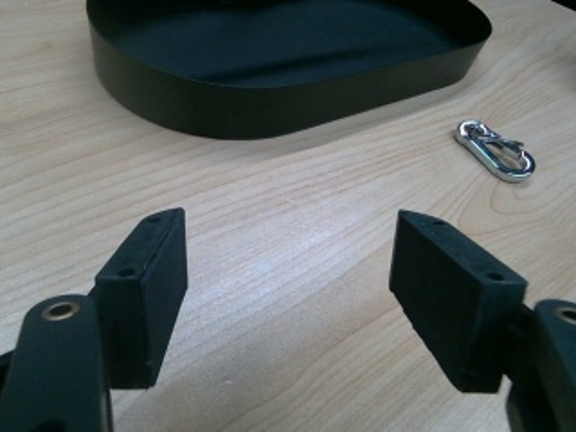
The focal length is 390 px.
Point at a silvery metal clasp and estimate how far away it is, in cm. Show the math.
Location: (508, 161)
Opposite edges: (465, 120), (527, 176)
Apparent span = √((527 − 465)² + (176 − 120)²) = 84 px
Real span ≈ 4.7 cm
Depth = focal length × real span / apparent span = 390 × 4.7 / 84 = 21.8 cm
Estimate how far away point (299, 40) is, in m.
0.278
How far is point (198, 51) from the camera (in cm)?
24.6
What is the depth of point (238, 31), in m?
0.272
